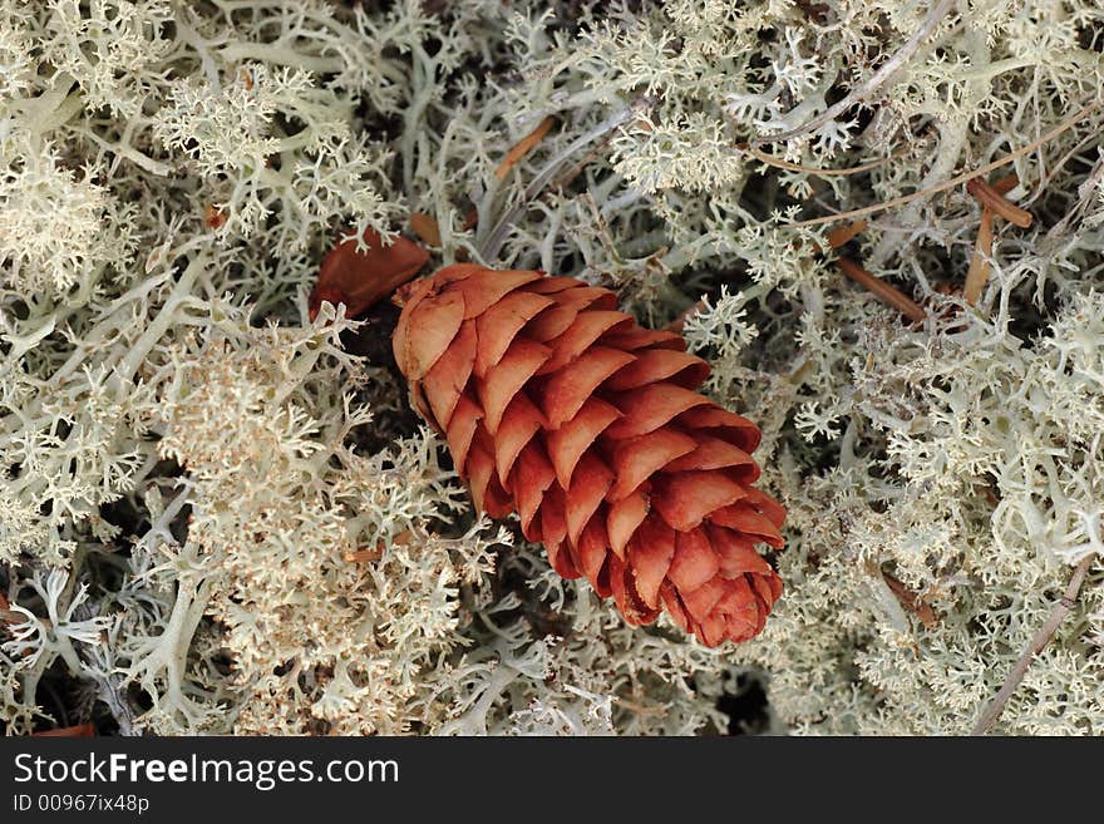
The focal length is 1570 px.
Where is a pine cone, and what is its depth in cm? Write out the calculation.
Position in the image: (596, 444)
Endpoints: (419, 282), (769, 610)
Size in the image = √((769 − 419)² + (610 − 282)²) = 480 px
True size ≈ 4.5 cm
Distance from the camera = focal length × true size ÷ size in the image = 1570 × 4.5 ÷ 480 = 14.7 cm
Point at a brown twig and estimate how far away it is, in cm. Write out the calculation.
Position in the image: (1034, 647)
Endpoints: (977, 734), (1094, 554)
Size in the image = √((1094 − 977)² + (734 − 554)²) = 215 px
True size ≈ 2.1 cm
Distance from the camera = focal length × true size ÷ size in the image = 1570 × 2.1 ÷ 215 = 15.3 cm
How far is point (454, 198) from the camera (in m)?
0.173
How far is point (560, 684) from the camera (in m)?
0.166
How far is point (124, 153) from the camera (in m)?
0.159
